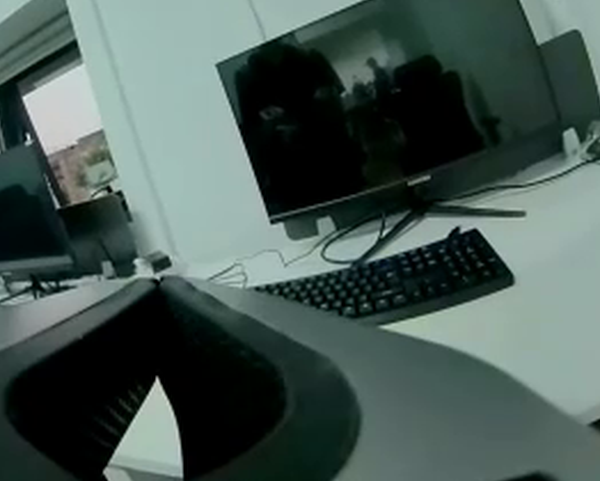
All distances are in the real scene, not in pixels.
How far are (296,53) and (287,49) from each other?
21 millimetres

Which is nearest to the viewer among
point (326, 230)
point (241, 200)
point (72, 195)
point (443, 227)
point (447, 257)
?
point (447, 257)

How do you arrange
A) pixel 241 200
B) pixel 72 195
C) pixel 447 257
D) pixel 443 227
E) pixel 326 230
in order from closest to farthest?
pixel 447 257 → pixel 443 227 → pixel 326 230 → pixel 241 200 → pixel 72 195

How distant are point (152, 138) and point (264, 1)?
0.523 metres

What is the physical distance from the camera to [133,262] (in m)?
0.939

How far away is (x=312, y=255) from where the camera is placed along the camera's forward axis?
83.7cm

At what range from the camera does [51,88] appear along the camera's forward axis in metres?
1.181

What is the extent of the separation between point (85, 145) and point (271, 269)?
42.06 inches

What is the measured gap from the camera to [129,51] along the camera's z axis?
2.761ft

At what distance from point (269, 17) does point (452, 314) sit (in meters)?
0.789

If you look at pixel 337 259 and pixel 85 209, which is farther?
pixel 85 209

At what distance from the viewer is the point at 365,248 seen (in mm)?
787

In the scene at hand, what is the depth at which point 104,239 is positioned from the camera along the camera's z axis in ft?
3.108

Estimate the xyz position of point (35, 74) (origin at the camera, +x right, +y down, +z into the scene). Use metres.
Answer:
(-1.173, -0.701, 1.131)

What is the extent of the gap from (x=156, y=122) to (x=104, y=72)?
0.803ft

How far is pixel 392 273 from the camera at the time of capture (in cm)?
60.3

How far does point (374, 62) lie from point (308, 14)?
1.048ft

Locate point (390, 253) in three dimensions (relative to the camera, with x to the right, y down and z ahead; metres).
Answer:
(0.173, 0.027, 0.731)

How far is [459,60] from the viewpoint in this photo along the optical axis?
625 millimetres

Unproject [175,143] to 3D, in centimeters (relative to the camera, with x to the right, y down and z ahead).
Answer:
(-35.1, -27.2, 94.2)

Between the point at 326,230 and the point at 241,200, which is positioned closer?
the point at 326,230

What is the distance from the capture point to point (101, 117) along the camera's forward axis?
902 millimetres
